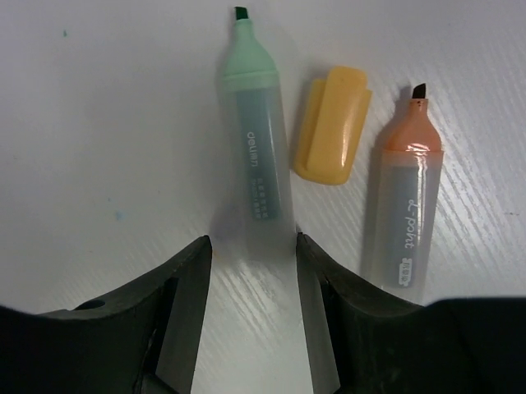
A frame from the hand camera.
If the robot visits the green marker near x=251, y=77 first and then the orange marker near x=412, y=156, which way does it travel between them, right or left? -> right
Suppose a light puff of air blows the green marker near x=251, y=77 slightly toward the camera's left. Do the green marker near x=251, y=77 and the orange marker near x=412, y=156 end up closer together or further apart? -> further apart
